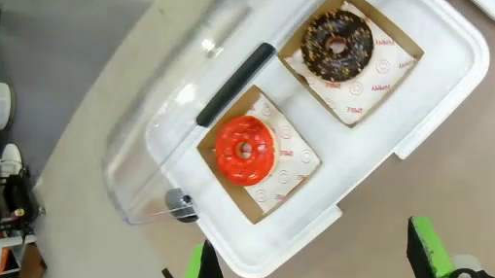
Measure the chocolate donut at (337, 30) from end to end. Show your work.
Real size ≈ 9.0 cm
Edges: (301, 45), (372, 45)
Size in pixels = 372 − 301 = 71 px
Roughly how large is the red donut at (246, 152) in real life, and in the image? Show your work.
Real size ≈ 9.3 cm
Edges: (246, 116), (246, 185)
Size in pixels = 185 − 116 = 69 px
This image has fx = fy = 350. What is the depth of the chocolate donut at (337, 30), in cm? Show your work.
Depth = focal length × real size / size in pixels = 350 × 9.0 / 71 = 44.4 cm
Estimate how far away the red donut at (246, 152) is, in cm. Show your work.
Depth = focal length × real size / size in pixels = 350 × 9.3 / 69 = 47.2 cm
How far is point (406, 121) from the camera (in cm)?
41.7
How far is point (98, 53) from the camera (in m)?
1.912
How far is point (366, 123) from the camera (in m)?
0.437
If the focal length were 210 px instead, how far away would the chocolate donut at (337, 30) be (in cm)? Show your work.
Depth = focal length × real size / size in pixels = 210 × 9.0 / 71 = 26.6 cm
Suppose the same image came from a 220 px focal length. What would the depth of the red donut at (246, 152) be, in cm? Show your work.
Depth = focal length × real size / size in pixels = 220 × 9.3 / 69 = 29.7 cm
